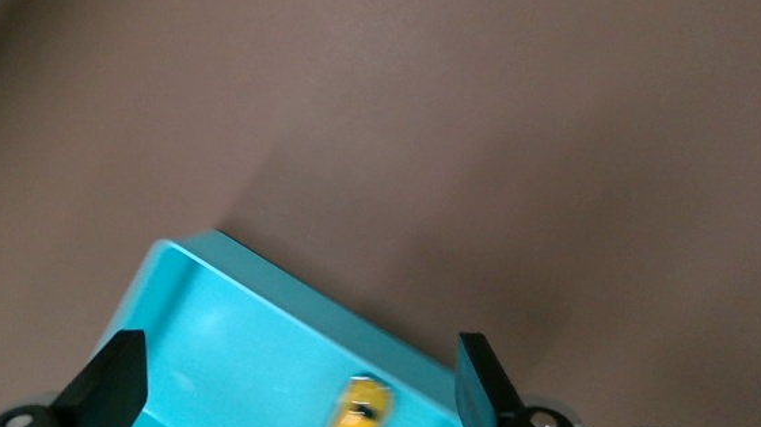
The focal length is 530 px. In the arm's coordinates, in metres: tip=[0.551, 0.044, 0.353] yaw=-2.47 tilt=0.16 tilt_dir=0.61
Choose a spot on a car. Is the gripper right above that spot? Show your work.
Car: pixel (356, 424)
Going straight down, the gripper lands at: (386, 179)
Offset right in the picture ≈ -0.031 m
Offset up in the picture ≈ -0.243 m
Picture right, in the arm's axes = (cos(yaw), sin(yaw)) = (cos(-2.47), sin(-2.47)) = (-0.783, -0.622)
Picture up, in the arm's axes = (-sin(yaw), cos(yaw)) = (0.622, -0.783)
Move = offset right * picture right + offset up * picture up = -0.031 * (-0.783, -0.622) + (-0.243) * (0.622, -0.783) = (-0.127, 0.210) m
Goal = tip + move = (0.551, 0.044) + (-0.127, 0.210) = (0.424, 0.254) m
Length of the move = sqrt((-0.127)^2 + 0.210^2) = 0.245 m
Lined up (within 0.02 m)? 0.245 >= 0.02, so no
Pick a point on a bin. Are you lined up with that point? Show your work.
Bin: pixel (239, 343)
Going straight down, the gripper lands at: (386, 179)
Offset right in the picture ≈ -0.155 m
Offset up in the picture ≈ -0.172 m
Picture right, in the arm's axes = (cos(yaw), sin(yaw)) = (cos(-2.47), sin(-2.47)) = (-0.783, -0.622)
Picture up, in the arm's axes = (-sin(yaw), cos(yaw)) = (0.622, -0.783)
Move = offset right * picture right + offset up * picture up = -0.155 * (-0.783, -0.622) + (-0.172) * (0.622, -0.783) = (0.014, 0.231) m
Goal = tip + move = (0.551, 0.044) + (0.014, 0.231) = (0.565, 0.275) m
Length of the move = sqrt(0.014^2 + 0.231^2) = 0.231 m
Lined up (within 0.02 m)? 0.231 >= 0.02, so no
